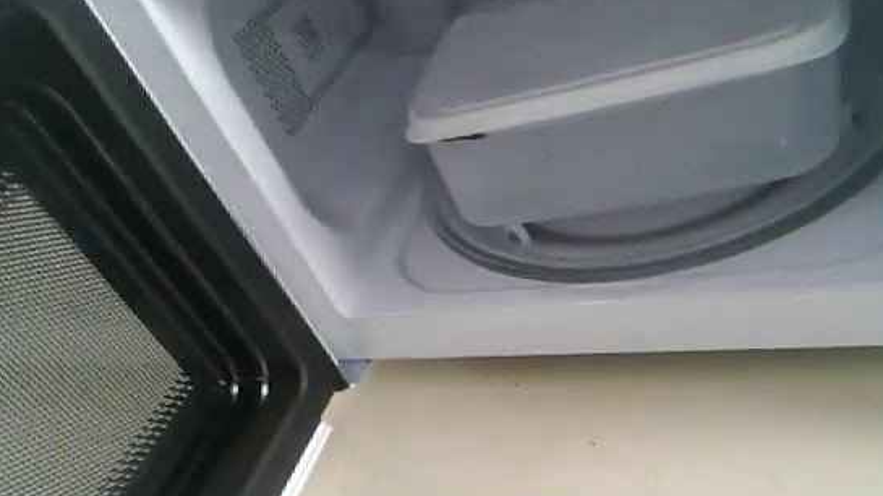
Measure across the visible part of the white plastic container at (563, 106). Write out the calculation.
True size ≈ 17.8 cm
Edge pixels: (410, 109), (840, 109)
Apparent size = 840 − 410 = 430 px
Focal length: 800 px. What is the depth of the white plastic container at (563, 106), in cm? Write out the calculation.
Distance = focal length × true size / apparent size = 800 × 17.8 / 430 = 33.1 cm
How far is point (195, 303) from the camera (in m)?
0.346
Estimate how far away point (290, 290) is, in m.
0.383
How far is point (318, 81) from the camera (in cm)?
44.0
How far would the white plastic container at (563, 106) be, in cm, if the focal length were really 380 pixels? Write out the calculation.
Distance = focal length × true size / apparent size = 380 × 17.8 / 430 = 15.7 cm
